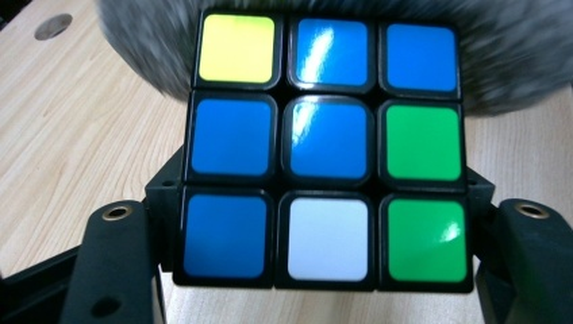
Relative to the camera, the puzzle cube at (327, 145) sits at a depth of 6.8 centimetres.
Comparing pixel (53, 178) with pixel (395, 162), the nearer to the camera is pixel (395, 162).
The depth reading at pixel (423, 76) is 7.0 centimetres.
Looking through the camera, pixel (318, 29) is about 7.1 centimetres away.
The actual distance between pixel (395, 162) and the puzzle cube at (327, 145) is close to 1.6 centimetres.
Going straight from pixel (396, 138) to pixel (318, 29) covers 3.3 centimetres.
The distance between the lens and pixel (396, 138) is 6.9 centimetres.
